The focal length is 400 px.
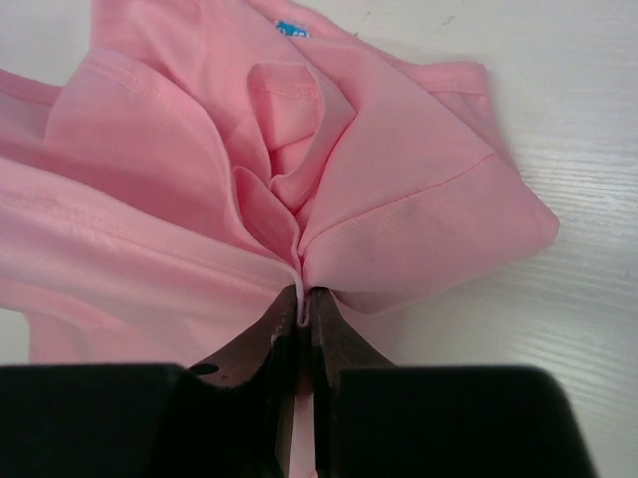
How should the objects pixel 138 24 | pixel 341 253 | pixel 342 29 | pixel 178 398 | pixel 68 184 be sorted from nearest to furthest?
pixel 178 398 → pixel 341 253 → pixel 68 184 → pixel 342 29 → pixel 138 24

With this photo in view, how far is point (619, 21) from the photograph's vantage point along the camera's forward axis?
0.156 metres

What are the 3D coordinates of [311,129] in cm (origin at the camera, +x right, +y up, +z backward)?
(-0.4, 5.2, -18.3)

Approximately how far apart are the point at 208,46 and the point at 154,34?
0.037 m

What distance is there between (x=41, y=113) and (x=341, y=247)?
19.5cm

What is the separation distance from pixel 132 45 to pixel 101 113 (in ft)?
0.154

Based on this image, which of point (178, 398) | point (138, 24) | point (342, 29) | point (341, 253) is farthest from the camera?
point (138, 24)

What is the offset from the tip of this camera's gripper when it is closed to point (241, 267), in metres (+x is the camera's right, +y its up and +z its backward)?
(-0.027, 0.009, -0.010)

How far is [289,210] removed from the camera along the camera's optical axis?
7.08 inches

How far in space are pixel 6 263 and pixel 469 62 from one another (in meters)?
0.223

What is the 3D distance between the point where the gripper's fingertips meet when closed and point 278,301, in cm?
2.8

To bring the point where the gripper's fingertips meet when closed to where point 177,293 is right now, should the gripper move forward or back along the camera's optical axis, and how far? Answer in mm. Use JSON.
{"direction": "forward", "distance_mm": 21}

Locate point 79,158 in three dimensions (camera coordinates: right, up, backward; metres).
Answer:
(-0.126, 0.043, -0.203)

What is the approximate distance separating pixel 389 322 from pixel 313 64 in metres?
0.134

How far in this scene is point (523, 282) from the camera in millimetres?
181

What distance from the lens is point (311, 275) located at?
144mm

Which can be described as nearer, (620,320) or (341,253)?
(341,253)

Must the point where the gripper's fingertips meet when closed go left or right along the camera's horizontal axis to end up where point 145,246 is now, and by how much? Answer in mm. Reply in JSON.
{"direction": "left", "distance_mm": 70}

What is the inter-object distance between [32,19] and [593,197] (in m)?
0.352

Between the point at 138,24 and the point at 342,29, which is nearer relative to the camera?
the point at 342,29

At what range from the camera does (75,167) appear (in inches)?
7.96

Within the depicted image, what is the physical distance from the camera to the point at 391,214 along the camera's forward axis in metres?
0.149

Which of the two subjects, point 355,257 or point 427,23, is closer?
point 355,257

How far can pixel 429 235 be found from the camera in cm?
15.1

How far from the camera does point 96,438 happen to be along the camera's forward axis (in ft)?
0.099

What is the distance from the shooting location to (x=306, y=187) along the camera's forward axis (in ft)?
0.581

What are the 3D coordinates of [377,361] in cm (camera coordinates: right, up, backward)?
(1.1, -2.4, -7.8)
